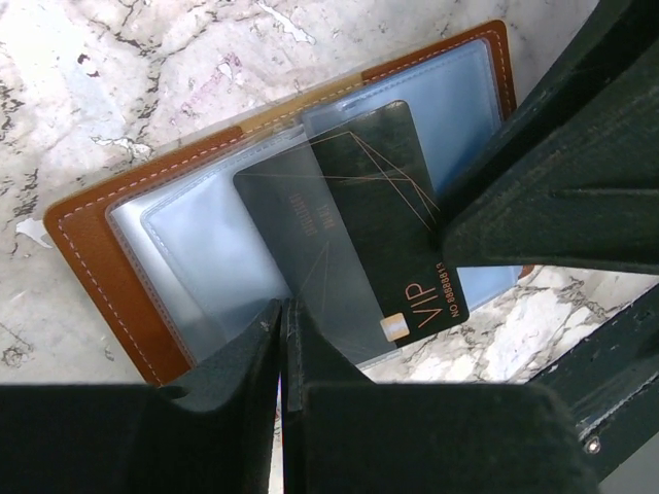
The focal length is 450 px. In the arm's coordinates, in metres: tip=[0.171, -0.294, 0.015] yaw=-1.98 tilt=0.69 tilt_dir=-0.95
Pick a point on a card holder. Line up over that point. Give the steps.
Card holder: pixel (95, 270)
Spot straight below the gripper: (276, 300)
Gap right in the picture: about -0.055 m
Gap up in the picture: about 0.021 m
Picture right, in the arm's axes = (cos(yaw), sin(yaw)) = (cos(-1.98), sin(-1.98)) = (-0.398, -0.917)
Picture up, in the arm's axes = (-sin(yaw), cos(yaw)) = (0.917, -0.398)
Move = gap right * picture right + gap up * picture up = -0.055 * (-0.398, -0.917) + 0.021 * (0.917, -0.398) = (0.041, 0.042) m
New position = tip + move = (0.171, -0.294) + (0.041, 0.042) = (0.212, -0.252) m
Distance to move = sqrt(0.041^2 + 0.042^2) = 0.059 m
Already lined up (within 0.02 m)? 0.059 >= 0.02, so no
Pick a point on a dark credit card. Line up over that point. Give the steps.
Dark credit card: pixel (389, 206)
Spot straight below the gripper: (276, 300)
Gap right in the picture: about 0.030 m
Gap up in the picture: about 0.035 m
Picture right, in the arm's axes = (cos(yaw), sin(yaw)) = (cos(-1.98), sin(-1.98)) = (-0.398, -0.917)
Picture up, in the arm's axes = (-sin(yaw), cos(yaw)) = (0.917, -0.398)
Move = gap right * picture right + gap up * picture up = 0.030 * (-0.398, -0.917) + 0.035 * (0.917, -0.398) = (0.020, -0.041) m
New position = tip + move = (0.171, -0.294) + (0.020, -0.041) = (0.191, -0.335) m
Distance to move = sqrt(0.020^2 + (-0.041)^2) = 0.046 m
Already lined up (within 0.02 m)? 0.046 >= 0.02, so no
